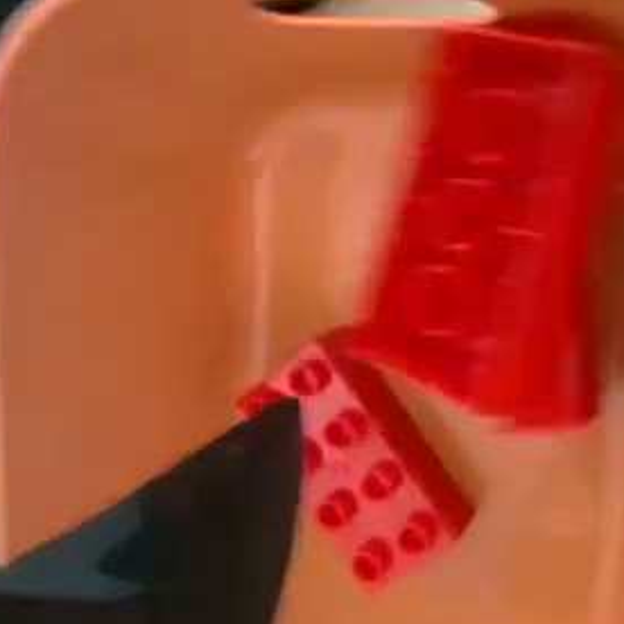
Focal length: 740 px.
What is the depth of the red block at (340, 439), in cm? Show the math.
Physical span ≈ 5.8 cm
Edge pixels: (288, 364), (426, 560)
Span in pixels = √((426 - 288)² + (560 - 364)²) = 240 px
Distance = focal length · physical span / span in pixels = 740 · 5.8 / 240 = 17.9 cm
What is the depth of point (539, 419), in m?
0.15
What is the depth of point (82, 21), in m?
0.13
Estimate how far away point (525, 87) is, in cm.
13.7
